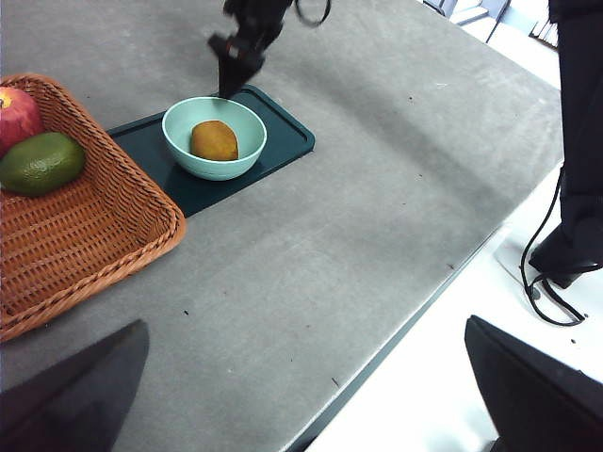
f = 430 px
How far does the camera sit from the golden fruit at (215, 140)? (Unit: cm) 51.2
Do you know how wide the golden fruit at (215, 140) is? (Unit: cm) 5.5
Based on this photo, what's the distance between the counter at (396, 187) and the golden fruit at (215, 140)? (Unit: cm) 25.7
